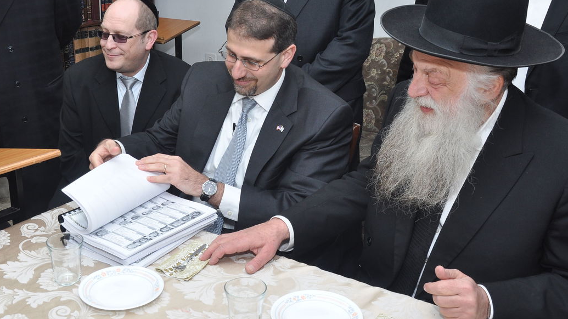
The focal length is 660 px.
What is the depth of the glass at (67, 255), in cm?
148.9
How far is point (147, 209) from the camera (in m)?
1.635
